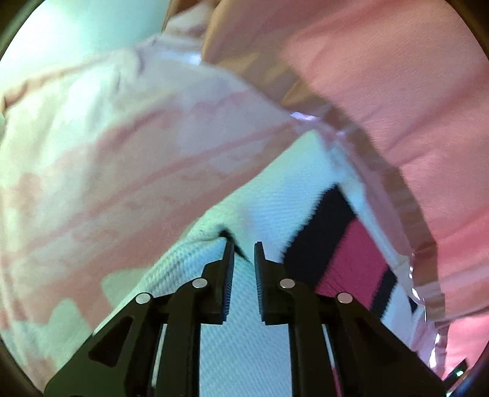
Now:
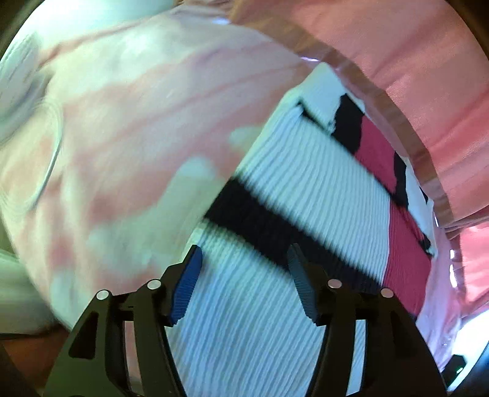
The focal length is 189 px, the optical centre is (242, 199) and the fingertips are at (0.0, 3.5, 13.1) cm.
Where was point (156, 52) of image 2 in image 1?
[82, 120]
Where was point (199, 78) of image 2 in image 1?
[99, 176]
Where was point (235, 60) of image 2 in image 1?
[173, 131]
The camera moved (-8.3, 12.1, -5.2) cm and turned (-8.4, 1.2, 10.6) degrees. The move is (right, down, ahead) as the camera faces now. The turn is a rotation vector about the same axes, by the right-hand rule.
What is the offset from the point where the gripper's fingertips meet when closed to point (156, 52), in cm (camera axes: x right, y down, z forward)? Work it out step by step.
Match in image 1: (82, 120)
Lens distortion: too large to triangulate
Depth ≈ 16.7 cm
Right of the camera ≈ -11.0 cm
Down from the camera ≈ -18.6 cm
From the fingertips = (right, down, depth) - fingertips = (-11.0, -18.6, 16.7) - (0.0, 3.5, 13.1) = (-11.0, -22.1, 3.6) cm
Is that point where the fingertips would close? no
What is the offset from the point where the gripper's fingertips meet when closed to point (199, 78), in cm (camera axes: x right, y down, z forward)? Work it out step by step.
Match in image 1: (99, 176)
Lens distortion: too large to triangulate
Depth ≈ 17.5 cm
Right of the camera ≈ -4.8 cm
Down from the camera ≈ -13.4 cm
From the fingertips = (right, down, depth) - fingertips = (-4.8, -13.4, 17.5) - (0.0, 3.5, 13.1) = (-4.8, -16.9, 4.4) cm
Is that point where the fingertips would close? no
